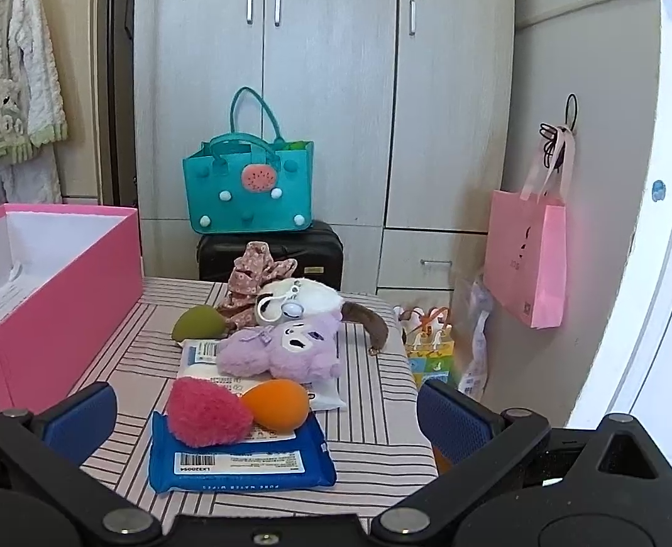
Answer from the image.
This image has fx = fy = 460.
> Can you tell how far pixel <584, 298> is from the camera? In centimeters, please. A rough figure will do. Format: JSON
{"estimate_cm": 84}
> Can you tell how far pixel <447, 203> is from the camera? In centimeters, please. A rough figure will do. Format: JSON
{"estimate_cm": 133}
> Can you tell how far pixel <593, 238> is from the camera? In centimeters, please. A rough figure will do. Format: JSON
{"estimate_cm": 83}
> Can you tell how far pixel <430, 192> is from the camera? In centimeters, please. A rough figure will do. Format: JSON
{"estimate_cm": 131}
